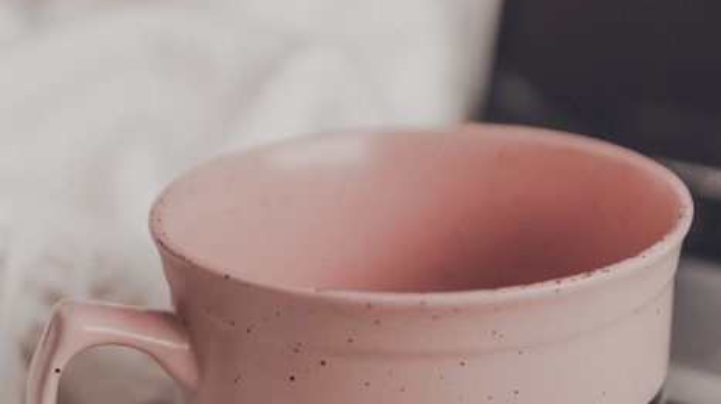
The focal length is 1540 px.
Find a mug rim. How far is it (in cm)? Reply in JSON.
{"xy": [440, 298], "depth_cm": 25.5}
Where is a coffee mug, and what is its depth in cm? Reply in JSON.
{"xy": [403, 392], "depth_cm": 26.2}
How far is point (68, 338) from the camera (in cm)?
27.0
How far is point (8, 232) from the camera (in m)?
0.336
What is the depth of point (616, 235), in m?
0.324
